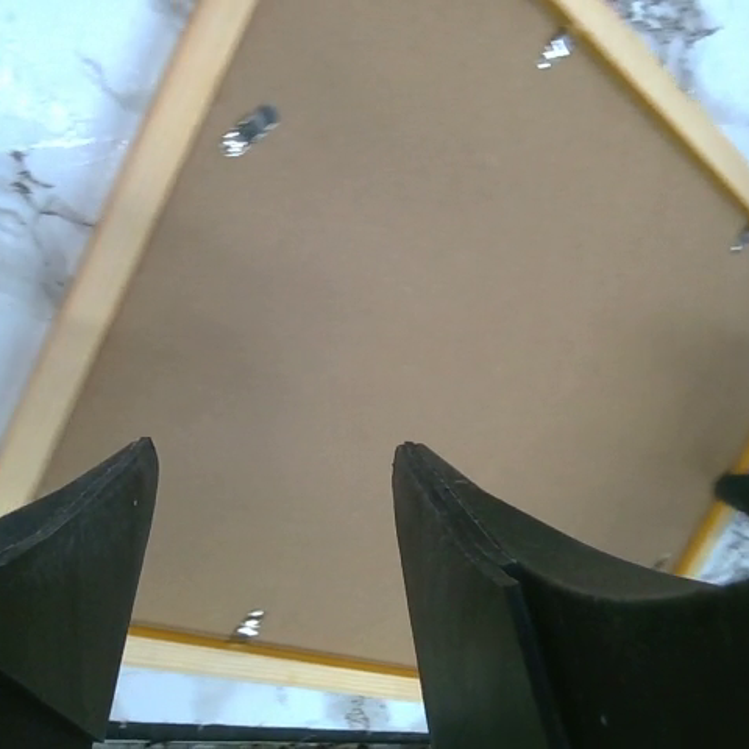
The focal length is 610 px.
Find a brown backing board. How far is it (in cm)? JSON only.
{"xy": [468, 258], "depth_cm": 28.5}
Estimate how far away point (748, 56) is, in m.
0.32
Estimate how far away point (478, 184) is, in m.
0.28
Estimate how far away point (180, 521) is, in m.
0.27
